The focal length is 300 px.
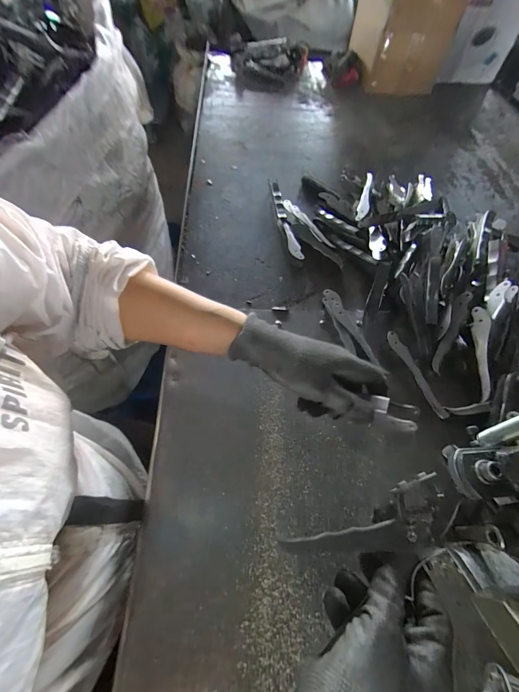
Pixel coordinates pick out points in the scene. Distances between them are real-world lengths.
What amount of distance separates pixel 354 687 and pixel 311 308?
401 millimetres

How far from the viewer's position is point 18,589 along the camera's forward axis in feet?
0.506

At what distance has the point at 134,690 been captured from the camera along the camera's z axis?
0.817 ft

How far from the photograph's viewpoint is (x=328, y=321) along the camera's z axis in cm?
46.1

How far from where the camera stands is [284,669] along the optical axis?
10.21 inches

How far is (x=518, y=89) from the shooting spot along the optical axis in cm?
133.8

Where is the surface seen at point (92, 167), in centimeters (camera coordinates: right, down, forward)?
(-32.5, -34.7, 58.5)

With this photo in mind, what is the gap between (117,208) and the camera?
2.227ft

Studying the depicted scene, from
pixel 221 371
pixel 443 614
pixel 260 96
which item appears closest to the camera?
pixel 443 614

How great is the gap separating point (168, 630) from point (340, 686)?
17.8 centimetres

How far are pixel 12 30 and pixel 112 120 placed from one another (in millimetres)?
175

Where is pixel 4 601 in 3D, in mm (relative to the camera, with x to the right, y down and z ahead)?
(-127, 127, 148)

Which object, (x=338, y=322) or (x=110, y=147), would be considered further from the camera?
(x=110, y=147)

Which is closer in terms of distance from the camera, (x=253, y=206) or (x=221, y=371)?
(x=221, y=371)

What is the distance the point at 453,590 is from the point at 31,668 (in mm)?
345

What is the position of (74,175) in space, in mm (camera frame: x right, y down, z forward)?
(-335, -308, 543)

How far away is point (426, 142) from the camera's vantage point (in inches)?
28.44

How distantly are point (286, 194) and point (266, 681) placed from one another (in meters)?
0.712

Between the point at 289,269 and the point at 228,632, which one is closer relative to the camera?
the point at 228,632

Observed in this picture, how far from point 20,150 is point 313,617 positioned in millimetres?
695

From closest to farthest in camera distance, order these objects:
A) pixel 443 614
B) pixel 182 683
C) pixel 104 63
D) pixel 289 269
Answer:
pixel 443 614 → pixel 182 683 → pixel 289 269 → pixel 104 63

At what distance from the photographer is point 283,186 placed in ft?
2.101

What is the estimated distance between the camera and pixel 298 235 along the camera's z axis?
55.7cm
